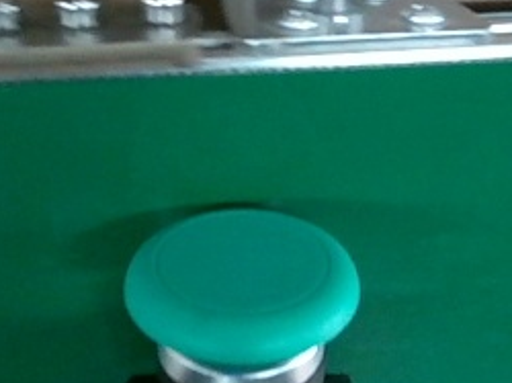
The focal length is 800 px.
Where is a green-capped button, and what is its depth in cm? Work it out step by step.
Position in the image: (238, 287)
Endpoints: (125, 287), (357, 287)
Size in pixels = 357 - 125 = 232 px
True size ≈ 3.9 cm
Depth = focal length * true size / size in pixels = 800 * 3.9 / 232 = 13.4 cm
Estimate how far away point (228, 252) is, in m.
0.140
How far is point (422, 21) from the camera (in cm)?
15.1
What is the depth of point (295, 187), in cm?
15.2
